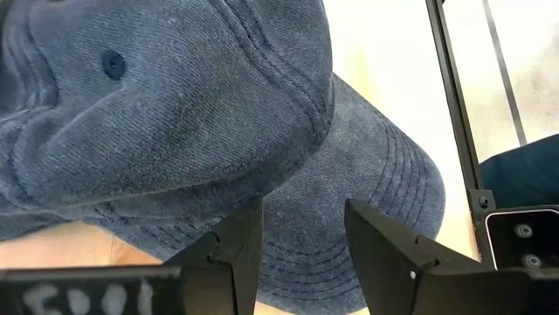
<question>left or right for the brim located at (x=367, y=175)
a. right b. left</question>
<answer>a.</answer>
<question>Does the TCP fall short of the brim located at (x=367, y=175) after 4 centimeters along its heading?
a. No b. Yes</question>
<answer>a.</answer>
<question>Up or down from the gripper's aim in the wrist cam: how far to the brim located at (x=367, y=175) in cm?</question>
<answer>Up by 0.5 centimeters.</answer>
